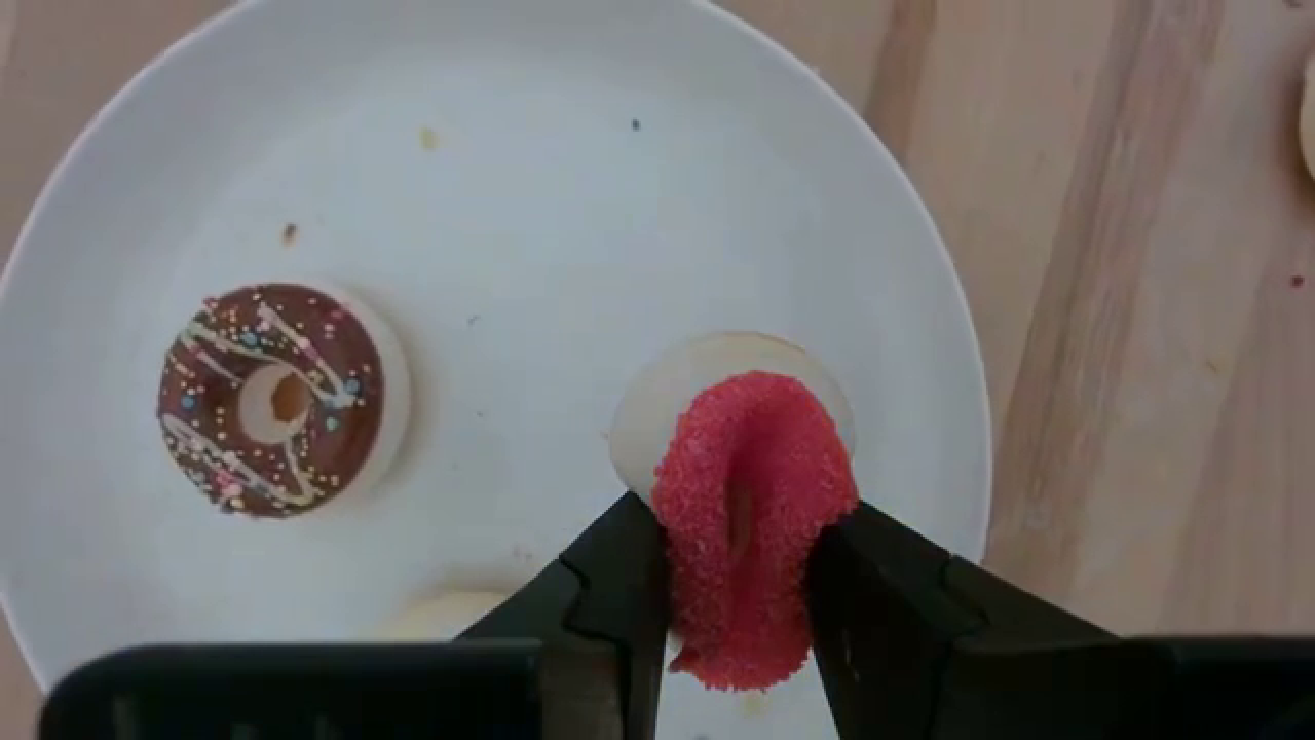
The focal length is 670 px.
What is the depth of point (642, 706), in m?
0.073
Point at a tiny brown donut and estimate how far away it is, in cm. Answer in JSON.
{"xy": [276, 336], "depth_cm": 12.6}
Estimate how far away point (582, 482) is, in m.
0.146
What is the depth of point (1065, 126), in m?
0.145
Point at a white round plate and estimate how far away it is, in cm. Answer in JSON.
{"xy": [568, 173], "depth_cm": 14.3}
